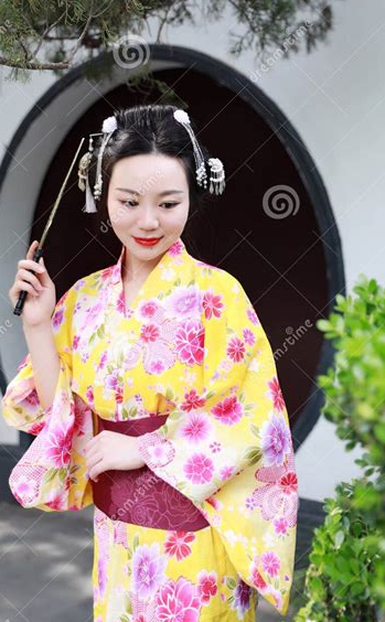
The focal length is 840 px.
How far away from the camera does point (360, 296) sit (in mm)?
1752

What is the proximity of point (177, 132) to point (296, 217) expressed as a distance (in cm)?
269

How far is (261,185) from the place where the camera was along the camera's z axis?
180 inches

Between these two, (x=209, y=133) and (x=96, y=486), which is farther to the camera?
(x=209, y=133)

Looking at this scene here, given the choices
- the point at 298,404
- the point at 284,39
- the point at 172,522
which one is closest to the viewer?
the point at 172,522

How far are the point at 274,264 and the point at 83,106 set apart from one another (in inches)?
54.7

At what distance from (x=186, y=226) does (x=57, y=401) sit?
569 mm

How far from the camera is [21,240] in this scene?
14.6ft

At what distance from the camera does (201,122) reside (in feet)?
15.1

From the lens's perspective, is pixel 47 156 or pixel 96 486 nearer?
pixel 96 486

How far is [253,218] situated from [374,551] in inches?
127

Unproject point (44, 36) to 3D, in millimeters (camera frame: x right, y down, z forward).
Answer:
(-455, -844, 2569)

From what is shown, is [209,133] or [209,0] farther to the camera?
[209,133]

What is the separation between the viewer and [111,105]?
425 centimetres

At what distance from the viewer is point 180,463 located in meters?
1.93

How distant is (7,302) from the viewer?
4.47 m

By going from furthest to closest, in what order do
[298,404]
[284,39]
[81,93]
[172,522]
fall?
[298,404], [81,93], [284,39], [172,522]

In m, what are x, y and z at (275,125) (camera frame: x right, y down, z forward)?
(0.35, -0.78, 3.48)

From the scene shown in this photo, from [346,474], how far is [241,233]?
166 cm

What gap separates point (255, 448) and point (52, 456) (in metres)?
0.51

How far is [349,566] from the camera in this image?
62.9 inches

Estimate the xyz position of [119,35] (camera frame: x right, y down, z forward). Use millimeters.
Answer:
(-240, -907, 2747)

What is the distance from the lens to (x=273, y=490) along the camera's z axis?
6.57 ft
